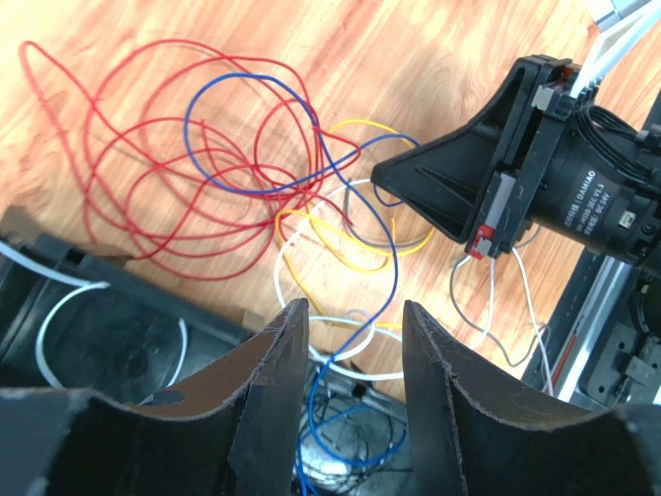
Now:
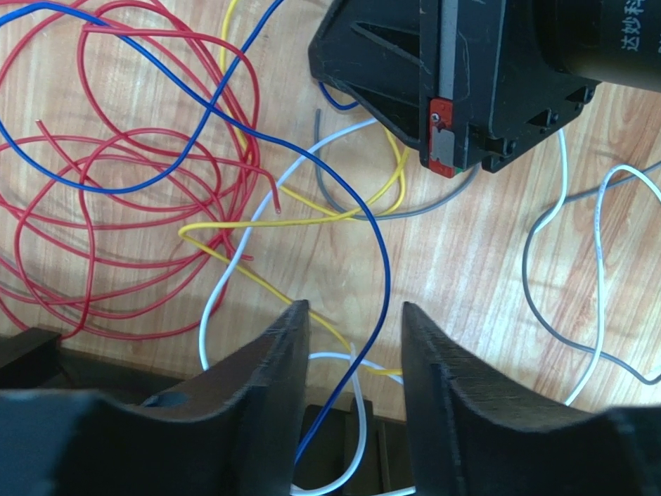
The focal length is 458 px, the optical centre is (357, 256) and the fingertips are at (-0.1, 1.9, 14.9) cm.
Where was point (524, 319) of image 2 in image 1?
[446, 313]
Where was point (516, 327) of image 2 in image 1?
[440, 316]
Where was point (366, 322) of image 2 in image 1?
[349, 297]
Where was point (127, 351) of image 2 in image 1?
[173, 283]
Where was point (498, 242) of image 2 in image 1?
[435, 268]
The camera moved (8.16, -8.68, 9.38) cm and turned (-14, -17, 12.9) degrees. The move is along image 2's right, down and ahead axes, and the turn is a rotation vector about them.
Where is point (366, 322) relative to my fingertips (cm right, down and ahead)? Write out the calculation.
Same point in image 1: (349, 297)
Lens distortion: small
Without the rotation = (349, 297) rotated by (14, 17, -12.9) degrees = (485, 169)
Disparity in y = 169 − 322 = -153 px
Pixels from centre = 169 − 256 = -87 px
Depth = (focal length × move down − pixels from centre × move ahead) ÷ disparity = (458 × (-8.68) − (-87) × 9.38) ÷ (-153) = (-3975.44 − (-816.06)) ÷ (-153) = -3159.38 ÷ (-153) = 20.6 cm
Right of the camera = (x − centre x) × depth ÷ focal length = (366 − 357) × 20.6 ÷ 458 = 0.4 cm
Down from the camera = (y − centre y) × depth ÷ focal length = (322 − 256) × 20.6 ÷ 458 = 3.0 cm
Offset = (right, down, depth) − fingertips = (0.4, 3.0, 20.6) − (-0.1, 1.9, 14.9) = (0.5, 1.1, 5.7) cm
Between the fingers? no
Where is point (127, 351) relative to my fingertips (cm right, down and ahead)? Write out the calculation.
Same point in image 1: (173, 283)
Lens distortion: small
Without the rotation = (173, 283) rotated by (14, 17, -12.9) degrees = (314, 196)
Disparity in x = 314 − 127 = 187 px
Pixels from centre = 314 − 357 = -43 px
Depth = (focal length × move right − pixels from centre × move ahead) ÷ disparity = (458 × 8.16 − (-43) × 9.38) ÷ 187 = (3737.28 − (-403.34)) ÷ 187 = 4140.62 ÷ 187 = 22.1 cm
Right of the camera = (x − centre x) × depth ÷ focal length = (127 − 357) × 22.1 ÷ 458 = -11.1 cm
Down from the camera = (y − centre y) × depth ÷ focal length = (351 − 256) × 22.1 ÷ 458 = 4.6 cm
Offset = (right, down, depth) − fingertips = (-11.1, 4.6, 22.1) − (-0.1, 1.9, 14.9) = (-11.0, 2.7, 7.2) cm
Between the fingers? no
